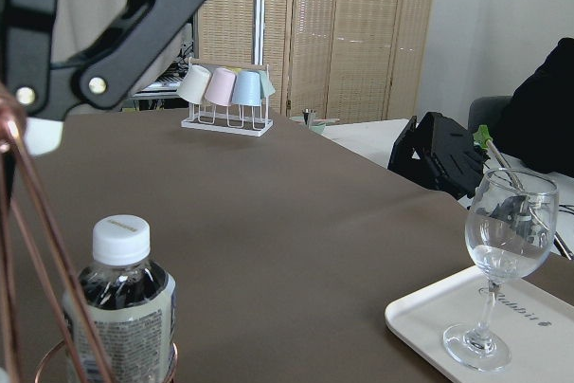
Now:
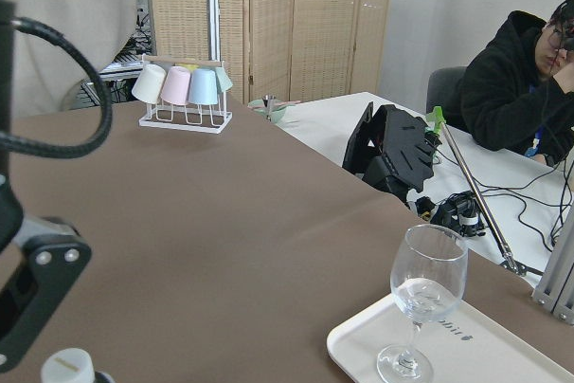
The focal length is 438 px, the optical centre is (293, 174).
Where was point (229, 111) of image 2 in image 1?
[270, 119]
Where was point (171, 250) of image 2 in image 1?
[213, 226]
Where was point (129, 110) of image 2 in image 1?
[171, 115]
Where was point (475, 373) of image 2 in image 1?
[559, 357]
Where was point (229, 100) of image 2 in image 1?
[270, 111]
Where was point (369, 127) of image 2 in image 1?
[414, 136]
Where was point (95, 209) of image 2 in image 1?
[135, 188]
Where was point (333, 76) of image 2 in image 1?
[369, 109]
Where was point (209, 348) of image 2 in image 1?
[254, 313]
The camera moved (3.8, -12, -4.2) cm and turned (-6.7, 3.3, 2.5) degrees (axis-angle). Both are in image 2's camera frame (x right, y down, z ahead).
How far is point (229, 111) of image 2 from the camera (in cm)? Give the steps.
In image 1: (270, 119)
Lens distortion: small
With the camera's turn undone = (270, 119) rotated by (6.7, -3.3, -2.5) degrees = (240, 67)
Disparity in y = 67 - 111 = -44 px
Pixels from centre = 67 - 174 = -107 px
Depth = (focal length * move down - pixels from centre * move ahead) / disparity = (438 * (-12) - (-107) * (-4.2)) / (-44) = (-5256 - 449.4) / (-44) = -5705.4 / (-44) = 129.7 cm
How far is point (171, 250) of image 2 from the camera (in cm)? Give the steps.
In image 1: (213, 226)
Lens distortion: small
With the camera's turn undone = (213, 226) rotated by (6.7, -3.3, -2.5) degrees = (189, 179)
Disparity in y = 179 - 250 = -71 px
Pixels from centre = 179 - 174 = 5 px
Depth = (focal length * move down - pixels from centre * move ahead) / disparity = (438 * (-12) - 5 * (-4.2)) / (-71) = (-5256 - (-21)) / (-71) = -5235 / (-71) = 73.7 cm
